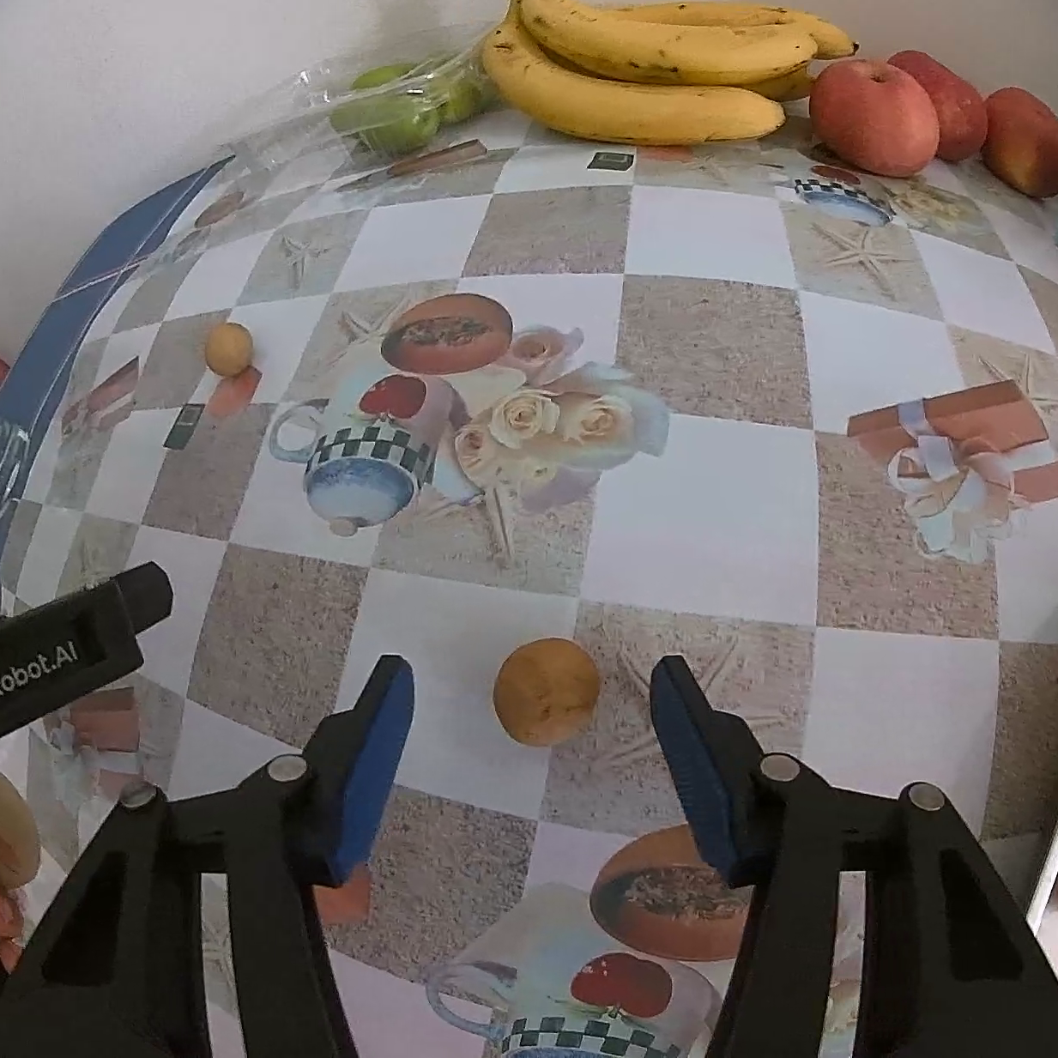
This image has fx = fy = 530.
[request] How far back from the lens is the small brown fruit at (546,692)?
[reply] 0.112 m
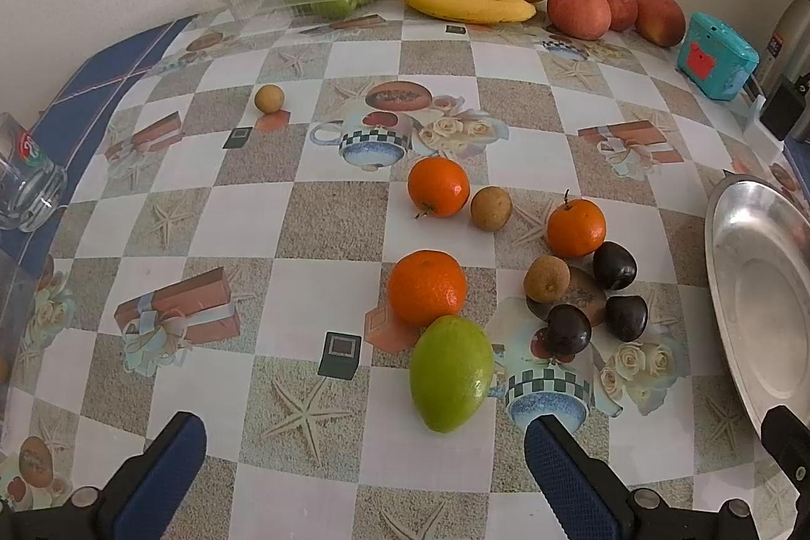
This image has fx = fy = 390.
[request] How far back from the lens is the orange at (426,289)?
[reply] 0.178 m
